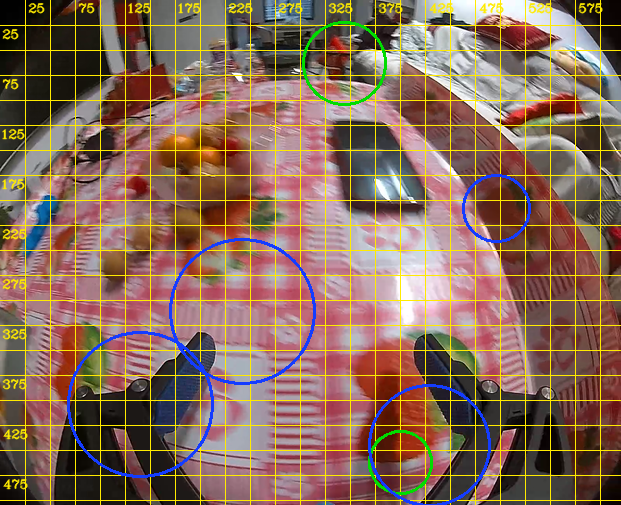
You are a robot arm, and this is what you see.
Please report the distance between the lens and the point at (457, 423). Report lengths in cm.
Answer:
5.9
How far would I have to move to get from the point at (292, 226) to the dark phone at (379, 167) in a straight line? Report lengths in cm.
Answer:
10.6
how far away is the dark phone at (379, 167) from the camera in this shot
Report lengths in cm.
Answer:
20.8
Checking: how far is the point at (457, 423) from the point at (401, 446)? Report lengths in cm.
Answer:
5.9
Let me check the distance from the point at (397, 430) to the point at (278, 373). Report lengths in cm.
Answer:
7.6
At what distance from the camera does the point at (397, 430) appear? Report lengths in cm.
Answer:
10.3
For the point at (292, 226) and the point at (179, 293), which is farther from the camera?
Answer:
point at (292, 226)
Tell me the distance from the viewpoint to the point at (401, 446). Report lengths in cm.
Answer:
9.8
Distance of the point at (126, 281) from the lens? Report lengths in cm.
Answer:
15.1
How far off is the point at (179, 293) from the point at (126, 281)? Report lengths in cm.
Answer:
5.9
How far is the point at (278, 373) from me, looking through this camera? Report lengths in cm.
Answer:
12.2
